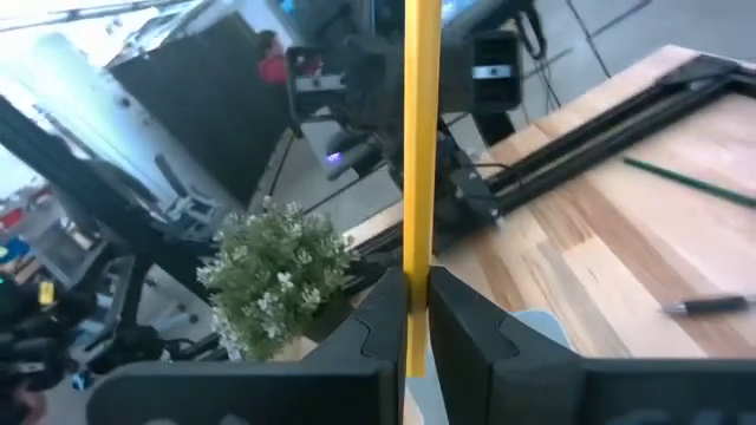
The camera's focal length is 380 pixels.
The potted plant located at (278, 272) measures 17.0 centimeters across.
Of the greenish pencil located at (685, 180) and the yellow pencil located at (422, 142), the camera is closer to the yellow pencil.
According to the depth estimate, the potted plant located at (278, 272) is 41.8 centimeters from the camera.
